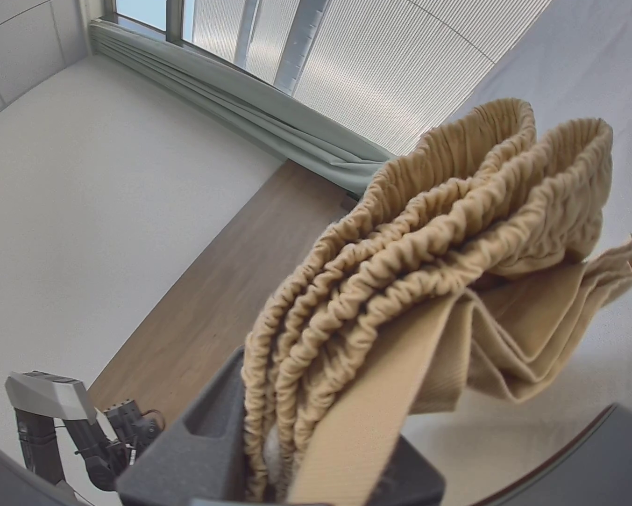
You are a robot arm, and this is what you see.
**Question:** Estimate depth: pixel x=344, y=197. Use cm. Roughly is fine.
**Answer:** 132 cm

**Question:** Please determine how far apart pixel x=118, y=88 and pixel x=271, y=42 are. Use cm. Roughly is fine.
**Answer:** 117 cm

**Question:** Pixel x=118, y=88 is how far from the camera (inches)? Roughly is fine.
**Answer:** 43 in

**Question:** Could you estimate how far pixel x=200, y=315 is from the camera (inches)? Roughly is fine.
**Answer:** 34 in

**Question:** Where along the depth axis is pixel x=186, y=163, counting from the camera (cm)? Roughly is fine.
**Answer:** 109 cm

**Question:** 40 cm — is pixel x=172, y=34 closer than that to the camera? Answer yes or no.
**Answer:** no

